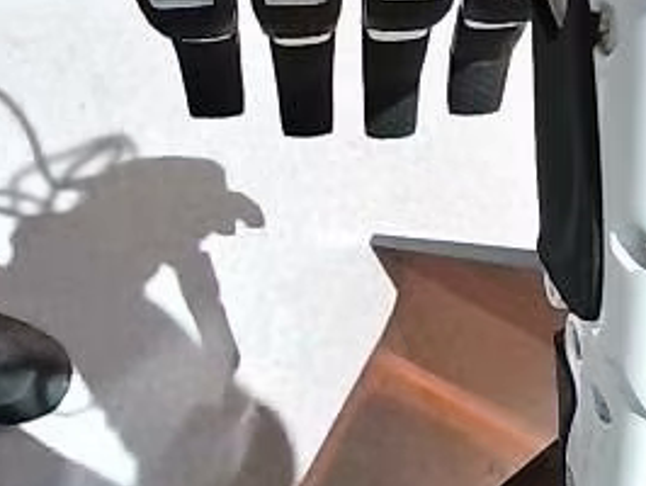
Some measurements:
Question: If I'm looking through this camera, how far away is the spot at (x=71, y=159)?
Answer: approx. 54.1 centimeters

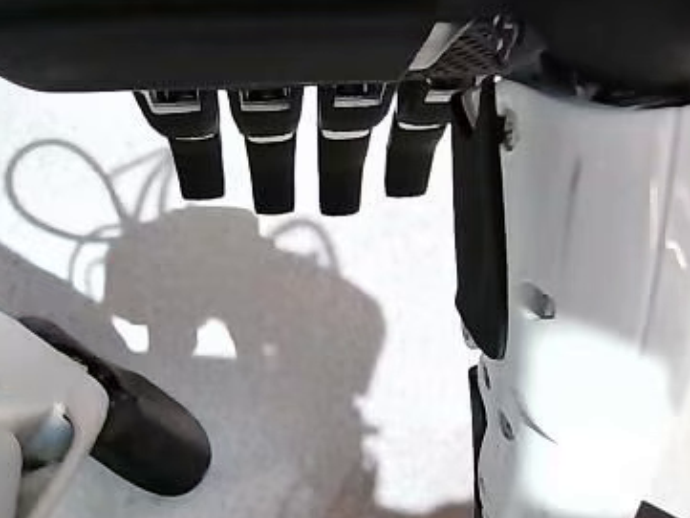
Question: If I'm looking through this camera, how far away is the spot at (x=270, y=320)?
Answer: approx. 49.0 centimeters

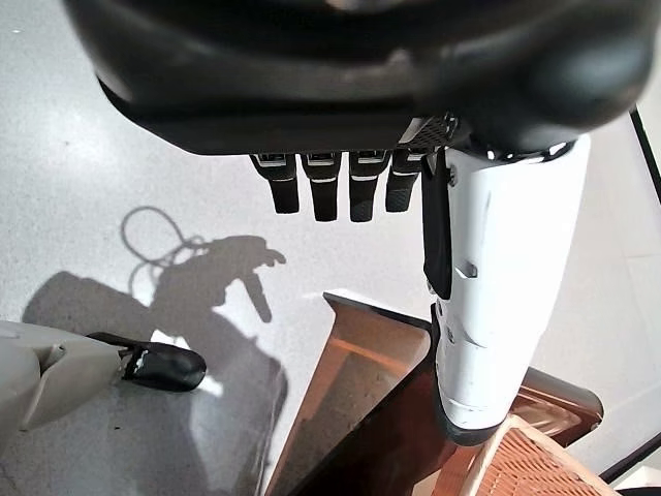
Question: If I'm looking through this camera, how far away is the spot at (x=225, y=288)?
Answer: approx. 57.8 centimeters

